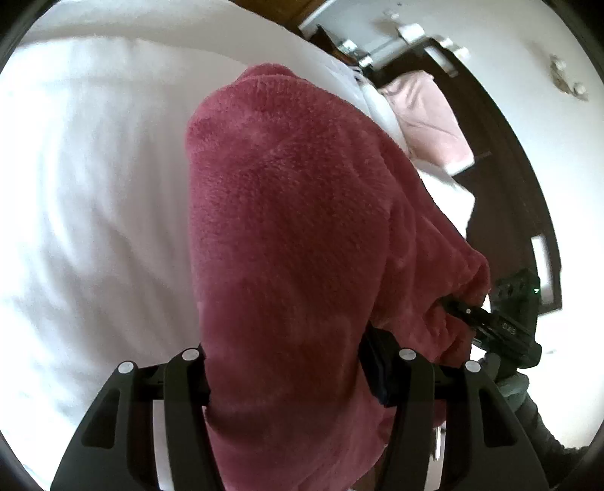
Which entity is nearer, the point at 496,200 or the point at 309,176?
the point at 309,176

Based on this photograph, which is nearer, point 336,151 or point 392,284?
point 336,151

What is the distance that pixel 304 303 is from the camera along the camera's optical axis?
0.086m

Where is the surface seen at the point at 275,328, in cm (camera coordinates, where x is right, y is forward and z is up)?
(-0.9, 8.1, -2.8)

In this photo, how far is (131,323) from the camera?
0.523 feet

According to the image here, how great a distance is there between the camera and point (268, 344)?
8.0 centimetres

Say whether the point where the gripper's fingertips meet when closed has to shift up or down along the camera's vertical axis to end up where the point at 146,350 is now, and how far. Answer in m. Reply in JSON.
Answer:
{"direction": "down", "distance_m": 0.053}

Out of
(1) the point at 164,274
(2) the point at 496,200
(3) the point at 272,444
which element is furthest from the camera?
(2) the point at 496,200

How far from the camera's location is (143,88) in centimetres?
19.8

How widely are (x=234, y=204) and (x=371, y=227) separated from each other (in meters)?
0.055

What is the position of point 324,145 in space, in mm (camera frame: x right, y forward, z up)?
(10, 89, 43)

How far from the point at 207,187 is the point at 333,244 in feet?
0.182

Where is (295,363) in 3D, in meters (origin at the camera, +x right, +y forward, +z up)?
(-0.002, 0.082, -0.042)

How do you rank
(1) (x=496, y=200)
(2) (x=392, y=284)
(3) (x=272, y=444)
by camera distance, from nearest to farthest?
(3) (x=272, y=444) < (2) (x=392, y=284) < (1) (x=496, y=200)

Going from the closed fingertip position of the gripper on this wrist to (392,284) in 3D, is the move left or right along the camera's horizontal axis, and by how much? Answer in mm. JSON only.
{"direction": "right", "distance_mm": 53}

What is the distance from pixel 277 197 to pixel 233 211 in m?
0.017

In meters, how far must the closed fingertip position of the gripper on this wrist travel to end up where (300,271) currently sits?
0.052

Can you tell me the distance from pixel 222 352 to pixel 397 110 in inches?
58.71

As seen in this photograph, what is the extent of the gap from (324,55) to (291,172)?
4.900 ft

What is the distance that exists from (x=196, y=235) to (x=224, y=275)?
2.2cm

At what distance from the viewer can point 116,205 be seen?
7.07 inches

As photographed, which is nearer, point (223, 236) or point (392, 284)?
point (223, 236)

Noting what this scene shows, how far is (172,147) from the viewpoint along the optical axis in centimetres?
22.7

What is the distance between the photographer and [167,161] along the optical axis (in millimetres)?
221

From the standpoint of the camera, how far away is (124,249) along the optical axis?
0.571 feet

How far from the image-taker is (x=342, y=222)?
0.293ft

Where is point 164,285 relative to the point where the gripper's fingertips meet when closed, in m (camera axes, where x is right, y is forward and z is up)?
(-0.124, 0.058, 0.003)
